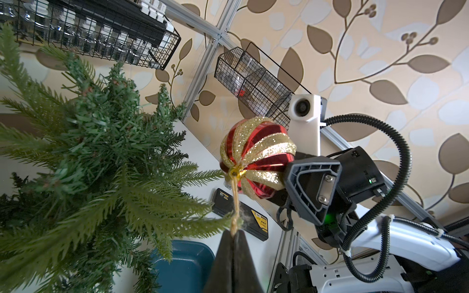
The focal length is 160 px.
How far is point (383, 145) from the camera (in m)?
0.55
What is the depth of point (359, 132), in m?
0.57
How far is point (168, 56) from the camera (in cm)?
36.6
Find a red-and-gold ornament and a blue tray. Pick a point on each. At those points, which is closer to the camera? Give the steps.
Red-and-gold ornament: at (258, 149), depth ≈ 15.1 cm
Blue tray: at (183, 275), depth ≈ 40.5 cm
Comparison: 15.1 < 40.5
Answer: red-and-gold ornament
